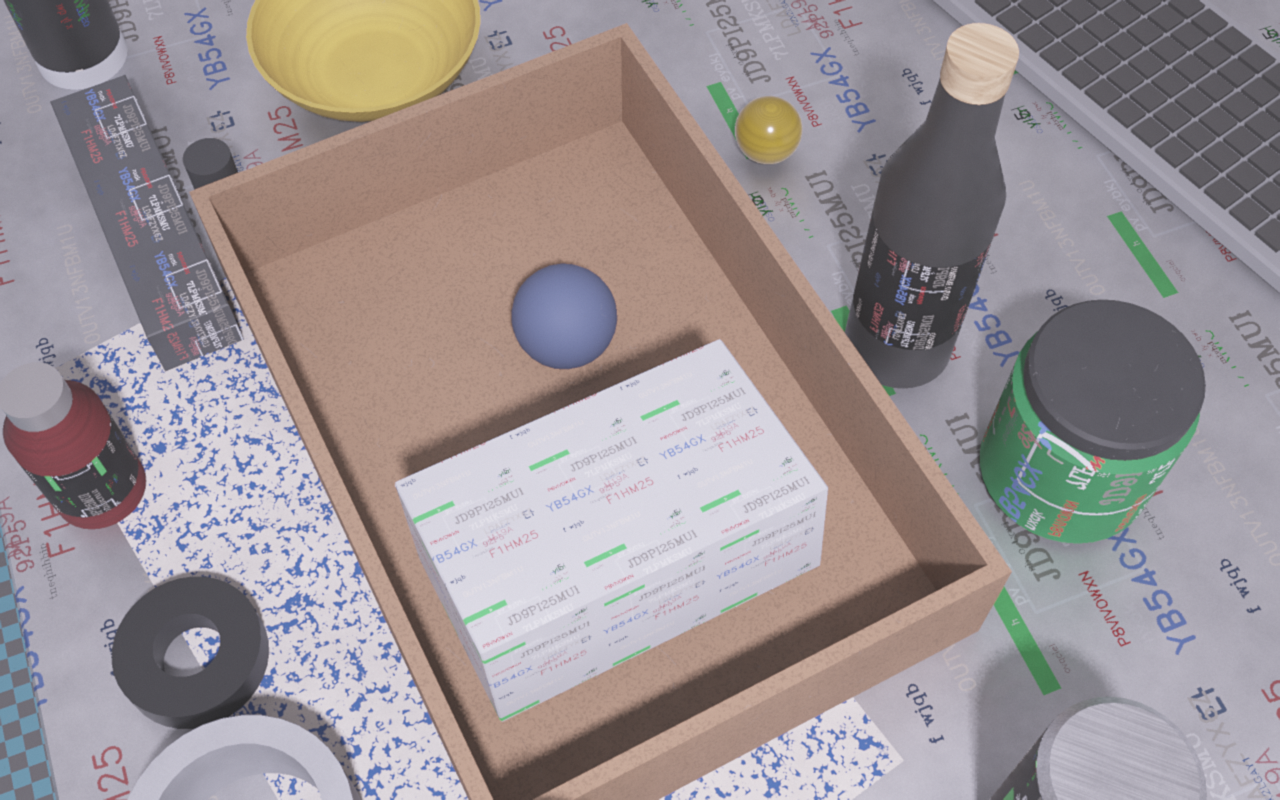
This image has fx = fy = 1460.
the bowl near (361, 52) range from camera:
91 cm
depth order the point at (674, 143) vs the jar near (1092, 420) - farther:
The point at (674, 143)
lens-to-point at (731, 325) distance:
82 cm
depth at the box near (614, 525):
62 cm
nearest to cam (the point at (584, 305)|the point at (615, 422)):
The point at (615, 422)
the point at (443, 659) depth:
72 cm
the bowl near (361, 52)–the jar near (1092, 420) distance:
51 cm
